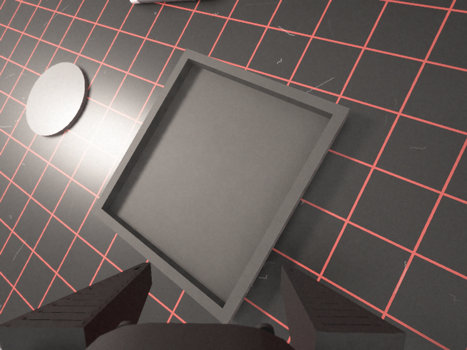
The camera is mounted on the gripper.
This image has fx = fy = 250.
[request] Looking at the image, is the coaster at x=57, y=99 situated on the gripper's left or right?
[reply] Left, no doubt.
[request] left or right to line up w/ the spot at x=246, y=127?
[reply] Easy: right.
[request] I'm aiming for the spot at x=273, y=296: left or right from here?
[reply] Right, no doubt.
[request] Relative to the gripper's current aim, how far over and up or down is the spot at x=405, y=79?
[reply] Move 12.2 centimeters right and 10.0 centimeters up.
[request] Point the gripper at the tray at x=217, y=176: going by the camera picture, up or down?
[reply] In the picture, up.
